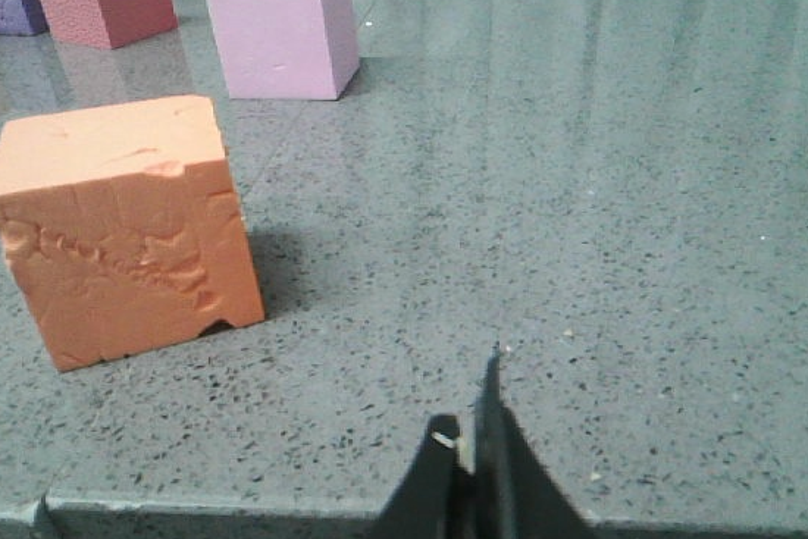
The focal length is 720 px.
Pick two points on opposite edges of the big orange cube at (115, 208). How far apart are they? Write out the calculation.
True size ≈ 8.1 cm
Edge pixels: (90, 108), (150, 348)
Size in pixels = √((150 − 90)² + (348 − 108)²) = 247 px
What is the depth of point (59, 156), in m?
0.210
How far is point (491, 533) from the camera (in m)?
0.086
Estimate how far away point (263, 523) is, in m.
0.178
